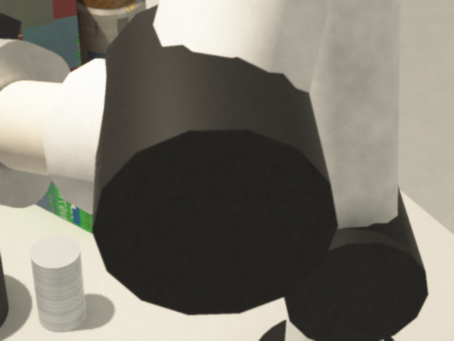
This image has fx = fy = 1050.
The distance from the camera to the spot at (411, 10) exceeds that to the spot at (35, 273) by 2164 mm.
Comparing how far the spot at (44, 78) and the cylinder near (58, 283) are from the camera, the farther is the cylinder near (58, 283).
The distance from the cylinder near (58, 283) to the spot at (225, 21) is 487 mm.
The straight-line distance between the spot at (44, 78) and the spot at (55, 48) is 537 mm.
